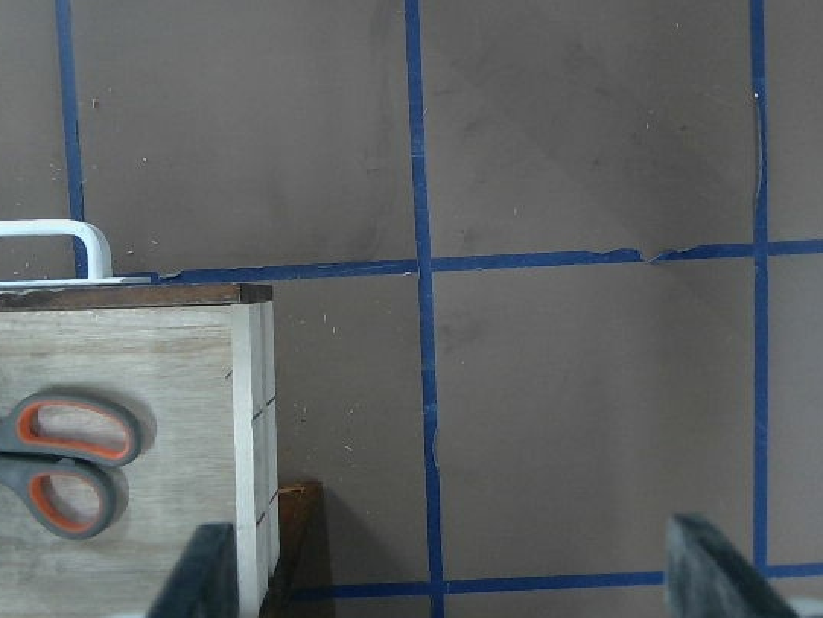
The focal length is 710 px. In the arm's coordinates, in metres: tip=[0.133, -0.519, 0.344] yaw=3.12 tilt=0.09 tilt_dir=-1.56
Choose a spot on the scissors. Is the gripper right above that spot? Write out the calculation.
Scissors: at (41, 461)
Spot straight below the gripper: (417, 352)
Gap right in the image ≈ -0.206 m
Gap up in the image ≈ -0.038 m
Image right, in the arm's axes = (cos(yaw), sin(yaw)) = (cos(3.12), sin(3.12)) = (-1.000, 0.022)
Image up, in the arm's axes = (-sin(yaw), cos(yaw)) = (-0.022, -1.000)
Move = gap right · image right + gap up · image up = -0.206 · (-1.000, 0.022) + (-0.038) · (-0.022, -1.000) = (0.207, 0.033) m
Target = tip + move = (0.133, -0.519) + (0.207, 0.033) = (0.340, -0.486) m
Length of the move = √(0.207² + 0.033²) = 0.210 m
Lined up (within 0.02 m)? 0.210 ≥ 0.02, so no
